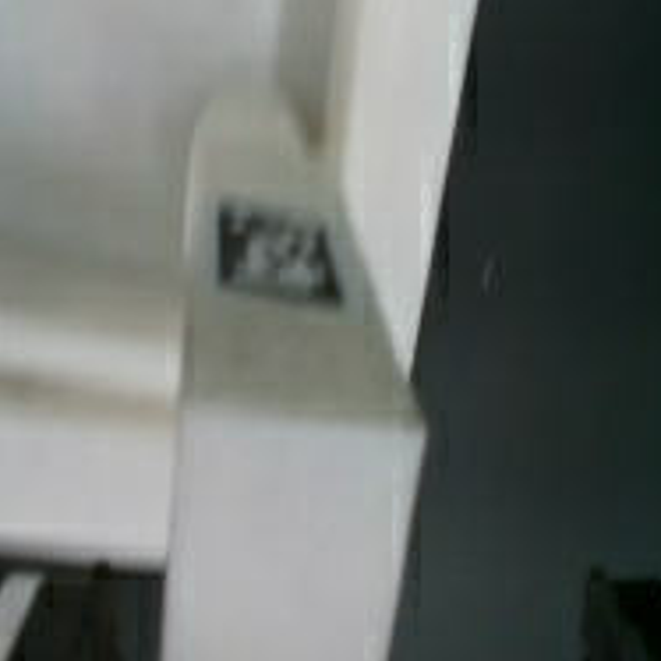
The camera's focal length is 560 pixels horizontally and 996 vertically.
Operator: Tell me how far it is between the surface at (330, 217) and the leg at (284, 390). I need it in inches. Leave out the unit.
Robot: 1.6
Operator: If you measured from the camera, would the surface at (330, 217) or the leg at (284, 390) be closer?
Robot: leg at (284, 390)
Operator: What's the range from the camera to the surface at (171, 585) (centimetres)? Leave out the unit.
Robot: 7.2
